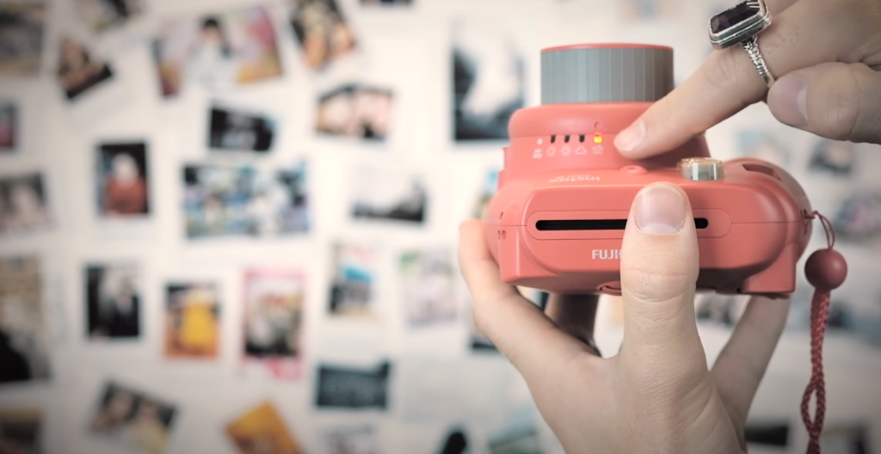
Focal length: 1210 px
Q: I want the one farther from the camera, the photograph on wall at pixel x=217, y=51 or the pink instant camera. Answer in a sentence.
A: The photograph on wall, it's more distant.
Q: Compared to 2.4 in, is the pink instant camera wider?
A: yes
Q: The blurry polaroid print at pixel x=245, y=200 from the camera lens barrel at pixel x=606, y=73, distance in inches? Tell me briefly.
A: Close to 21.1 in.
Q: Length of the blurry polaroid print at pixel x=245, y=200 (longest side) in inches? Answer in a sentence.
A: I'd say 3.9 in.
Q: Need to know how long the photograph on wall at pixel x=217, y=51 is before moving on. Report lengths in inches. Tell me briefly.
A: Looks like 3.9 in.
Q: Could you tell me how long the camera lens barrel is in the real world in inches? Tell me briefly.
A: Around 2.0 in, longest side.
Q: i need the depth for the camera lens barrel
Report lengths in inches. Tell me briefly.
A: Maybe 18.9 in.
